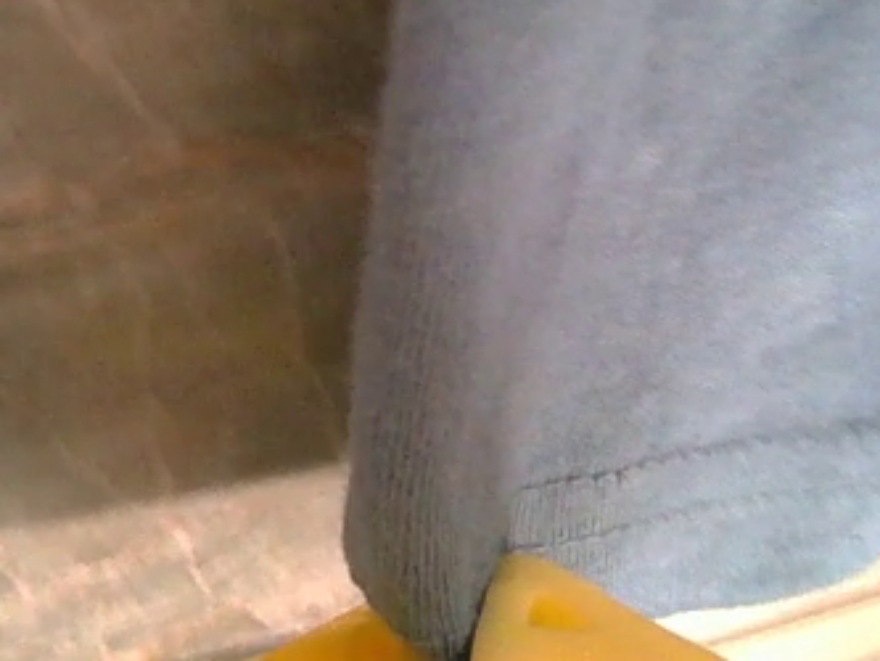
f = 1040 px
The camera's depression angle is 41 deg.
